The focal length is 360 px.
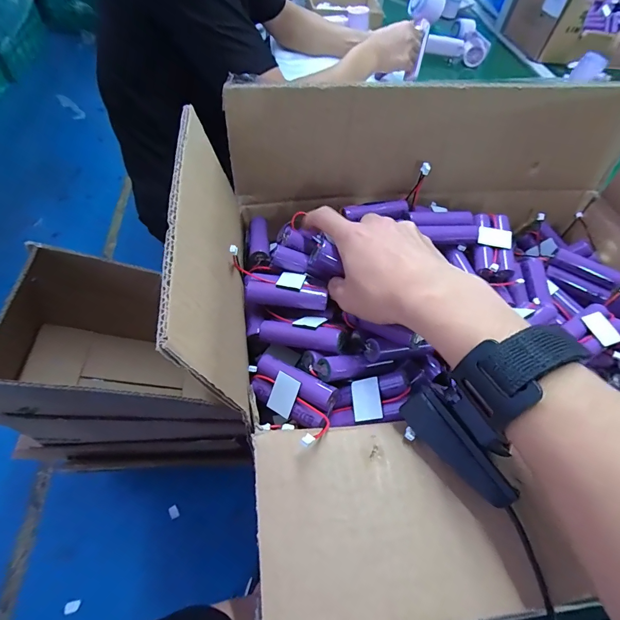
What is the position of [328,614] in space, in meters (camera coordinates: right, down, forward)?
(0.009, 0.147, 0.172)

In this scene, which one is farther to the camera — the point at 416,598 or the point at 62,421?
the point at 62,421

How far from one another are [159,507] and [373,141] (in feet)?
3.42

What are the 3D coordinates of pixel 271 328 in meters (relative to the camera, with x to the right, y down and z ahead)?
(-0.031, 0.015, 0.283)

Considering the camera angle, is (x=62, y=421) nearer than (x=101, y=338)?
Yes

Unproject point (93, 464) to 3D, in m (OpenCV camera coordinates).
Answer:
(-0.474, 0.340, 0.782)

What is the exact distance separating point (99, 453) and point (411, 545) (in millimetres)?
767

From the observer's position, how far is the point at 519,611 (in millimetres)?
173

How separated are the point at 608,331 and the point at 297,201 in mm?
311

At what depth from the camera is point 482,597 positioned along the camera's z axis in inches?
6.94

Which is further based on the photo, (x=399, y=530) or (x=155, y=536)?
(x=155, y=536)

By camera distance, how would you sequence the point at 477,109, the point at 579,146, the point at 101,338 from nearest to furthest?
the point at 477,109, the point at 579,146, the point at 101,338

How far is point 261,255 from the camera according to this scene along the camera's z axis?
1.064 feet

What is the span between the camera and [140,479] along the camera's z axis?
0.94 meters

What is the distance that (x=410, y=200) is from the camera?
0.37 m

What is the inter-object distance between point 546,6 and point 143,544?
1.84 metres

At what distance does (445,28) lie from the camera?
1194mm

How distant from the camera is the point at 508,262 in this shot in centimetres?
34.5

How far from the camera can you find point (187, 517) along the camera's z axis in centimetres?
97.4

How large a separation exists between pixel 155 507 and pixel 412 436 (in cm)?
98.9

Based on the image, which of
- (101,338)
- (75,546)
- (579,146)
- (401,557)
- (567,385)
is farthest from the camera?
(75,546)

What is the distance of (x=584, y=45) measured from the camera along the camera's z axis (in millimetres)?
1006

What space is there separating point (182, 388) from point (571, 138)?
2.571 feet
